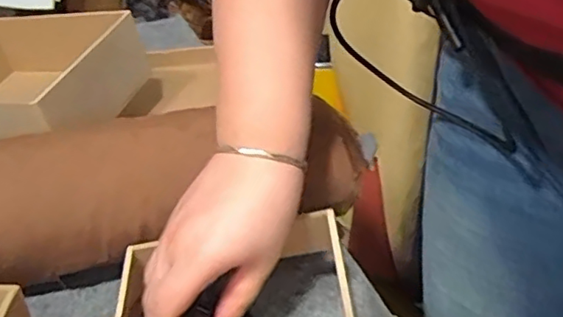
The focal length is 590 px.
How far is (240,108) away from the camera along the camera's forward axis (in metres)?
0.411

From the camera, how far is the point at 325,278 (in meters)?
0.513

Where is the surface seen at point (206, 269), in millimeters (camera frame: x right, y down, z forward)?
(-50, 72, 389)

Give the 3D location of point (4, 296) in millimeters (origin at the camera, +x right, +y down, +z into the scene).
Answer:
(-166, 83, 343)

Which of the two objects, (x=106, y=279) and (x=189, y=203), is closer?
(x=189, y=203)

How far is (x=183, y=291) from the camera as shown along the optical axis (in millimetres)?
385

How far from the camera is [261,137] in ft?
1.326

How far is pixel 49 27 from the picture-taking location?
2.552ft

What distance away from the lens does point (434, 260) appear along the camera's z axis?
577 mm

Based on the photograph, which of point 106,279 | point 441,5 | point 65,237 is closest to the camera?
point 441,5

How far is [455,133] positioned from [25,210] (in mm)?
345

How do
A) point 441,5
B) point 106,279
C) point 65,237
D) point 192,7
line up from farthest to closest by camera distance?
1. point 192,7
2. point 106,279
3. point 65,237
4. point 441,5

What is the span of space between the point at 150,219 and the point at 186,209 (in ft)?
0.231

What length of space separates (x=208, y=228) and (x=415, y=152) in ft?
3.071

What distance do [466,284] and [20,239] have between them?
37.7 cm

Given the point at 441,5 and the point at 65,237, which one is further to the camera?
the point at 65,237

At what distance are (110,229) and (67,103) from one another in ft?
0.541

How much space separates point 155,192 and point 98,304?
0.110 m

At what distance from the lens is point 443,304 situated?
0.577 meters

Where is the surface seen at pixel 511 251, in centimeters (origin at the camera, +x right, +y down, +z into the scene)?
(17.6, 7.1, 49.2)

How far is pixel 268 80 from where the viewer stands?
407mm

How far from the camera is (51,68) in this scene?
801 millimetres

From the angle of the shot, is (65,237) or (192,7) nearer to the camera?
(65,237)
